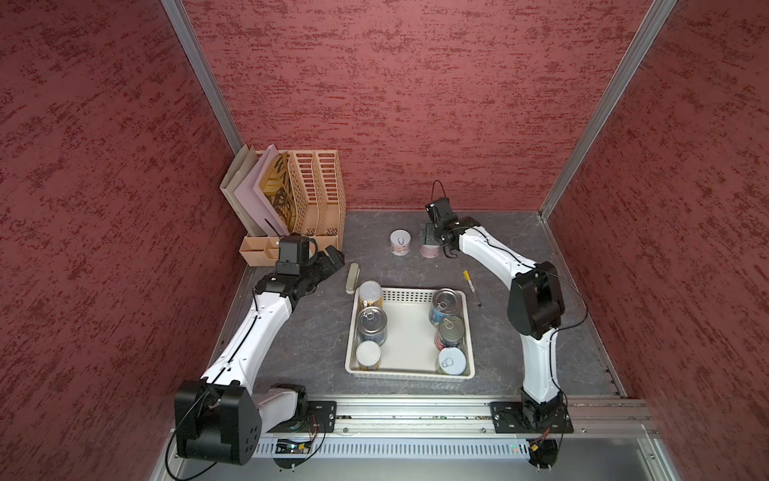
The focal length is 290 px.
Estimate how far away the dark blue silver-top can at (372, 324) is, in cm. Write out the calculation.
Actual size ≈ 8.8 cm
Edge pixels: (372, 307), (372, 340)
Apparent size = 340 − 307 = 33 px
Depth = focal length × actual size / apparent size = 290 × 8.8 / 33 = 77.3 cm
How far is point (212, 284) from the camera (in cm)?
90.1
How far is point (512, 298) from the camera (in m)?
0.561
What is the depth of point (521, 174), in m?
1.128
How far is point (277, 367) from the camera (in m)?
0.838
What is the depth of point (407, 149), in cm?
103.8
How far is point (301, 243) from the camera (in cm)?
64.0
